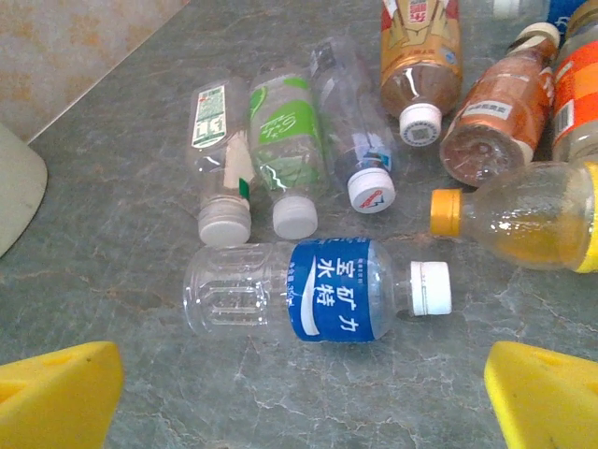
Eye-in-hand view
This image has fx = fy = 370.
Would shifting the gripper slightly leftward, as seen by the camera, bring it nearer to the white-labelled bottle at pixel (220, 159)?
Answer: yes
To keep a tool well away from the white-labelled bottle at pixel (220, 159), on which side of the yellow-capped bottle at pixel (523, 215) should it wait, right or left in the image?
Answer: right
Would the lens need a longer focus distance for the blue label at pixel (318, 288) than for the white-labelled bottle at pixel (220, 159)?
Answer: no
